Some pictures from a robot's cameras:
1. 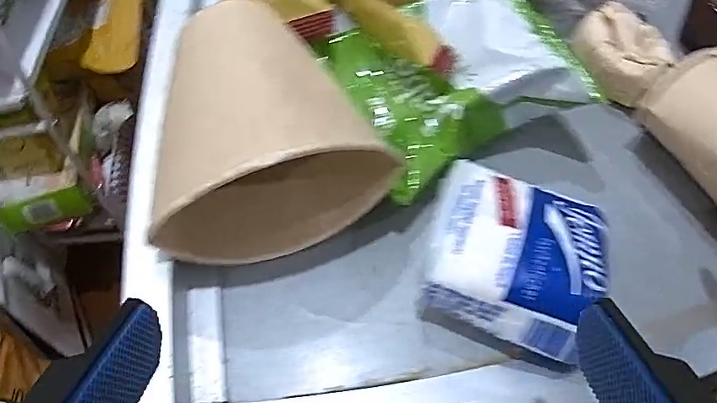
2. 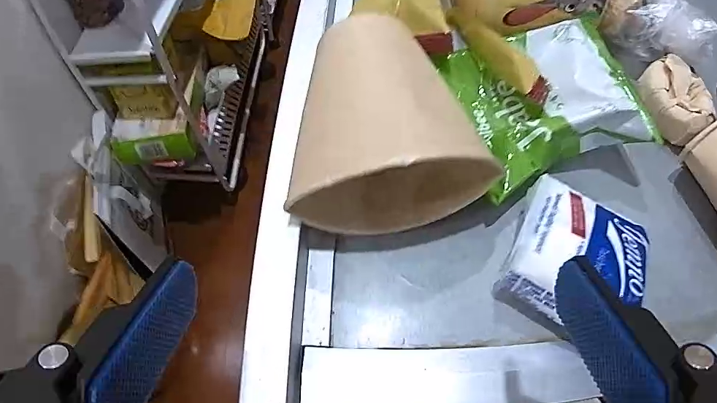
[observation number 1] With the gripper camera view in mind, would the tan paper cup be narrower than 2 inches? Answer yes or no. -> no
